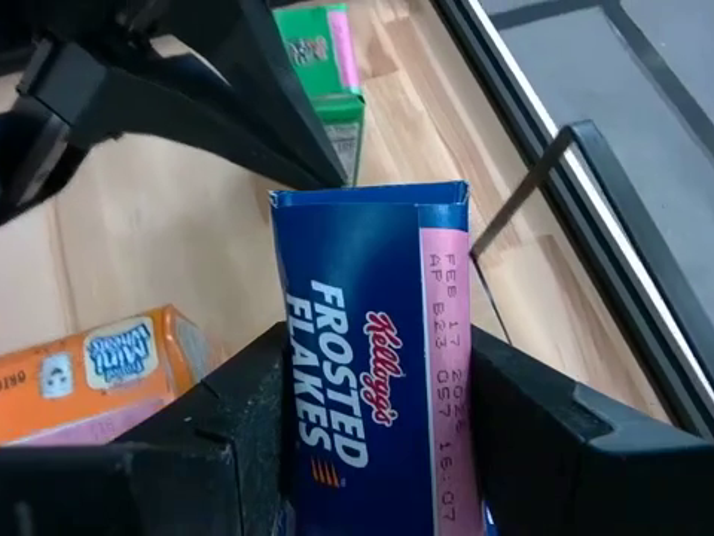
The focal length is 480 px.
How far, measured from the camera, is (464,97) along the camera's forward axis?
40.6cm

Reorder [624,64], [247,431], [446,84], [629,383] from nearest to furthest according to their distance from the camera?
[247,431] < [629,383] < [446,84] < [624,64]

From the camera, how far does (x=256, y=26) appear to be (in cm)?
13.3

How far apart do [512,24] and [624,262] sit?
154.5cm

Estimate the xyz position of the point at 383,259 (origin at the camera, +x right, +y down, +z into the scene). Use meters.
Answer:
(0.004, -0.001, 0.079)

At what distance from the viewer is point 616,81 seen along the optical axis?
61.25 inches

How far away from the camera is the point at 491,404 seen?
84 millimetres

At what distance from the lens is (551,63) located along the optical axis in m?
1.570

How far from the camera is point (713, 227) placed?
1.389 meters

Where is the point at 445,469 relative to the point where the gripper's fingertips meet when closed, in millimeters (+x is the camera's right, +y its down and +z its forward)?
(9, 17, -25)

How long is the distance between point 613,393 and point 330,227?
1.029 ft

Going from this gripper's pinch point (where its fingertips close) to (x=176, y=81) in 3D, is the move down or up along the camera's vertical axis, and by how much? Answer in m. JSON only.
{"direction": "up", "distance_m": 0.073}

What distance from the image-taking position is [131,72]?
130mm

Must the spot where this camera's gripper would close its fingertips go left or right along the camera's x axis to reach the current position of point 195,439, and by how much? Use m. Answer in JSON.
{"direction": "left", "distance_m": 0.026}

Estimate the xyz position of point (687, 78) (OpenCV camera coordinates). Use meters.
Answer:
(1.058, -0.607, 1.576)

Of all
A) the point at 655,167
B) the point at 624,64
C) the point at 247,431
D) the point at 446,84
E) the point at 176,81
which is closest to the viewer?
the point at 247,431

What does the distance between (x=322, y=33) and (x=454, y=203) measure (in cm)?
21.6

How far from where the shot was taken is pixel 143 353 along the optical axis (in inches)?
5.91

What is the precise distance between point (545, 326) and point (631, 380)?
6.5 centimetres

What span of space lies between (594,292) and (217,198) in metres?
0.281

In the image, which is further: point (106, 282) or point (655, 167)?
point (655, 167)

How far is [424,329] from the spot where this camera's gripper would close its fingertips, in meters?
0.031

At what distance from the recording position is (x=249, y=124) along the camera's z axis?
150mm

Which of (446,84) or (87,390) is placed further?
(446,84)

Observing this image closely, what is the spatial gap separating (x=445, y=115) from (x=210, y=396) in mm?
371

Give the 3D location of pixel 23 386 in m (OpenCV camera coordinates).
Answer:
(-0.103, 0.036, 0.144)

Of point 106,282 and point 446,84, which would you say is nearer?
point 106,282
